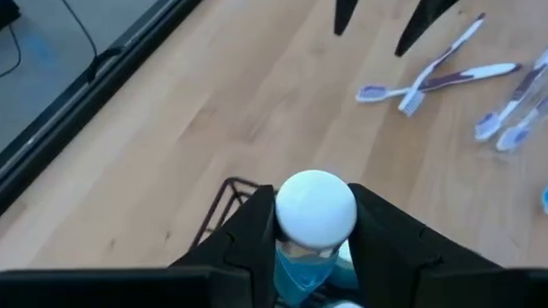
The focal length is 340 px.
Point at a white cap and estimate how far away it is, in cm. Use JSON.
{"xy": [314, 202], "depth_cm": 9.1}
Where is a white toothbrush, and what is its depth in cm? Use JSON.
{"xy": [488, 125], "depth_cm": 31.3}
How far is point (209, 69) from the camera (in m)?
0.406
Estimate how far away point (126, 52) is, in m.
0.410
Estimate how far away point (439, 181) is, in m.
0.298
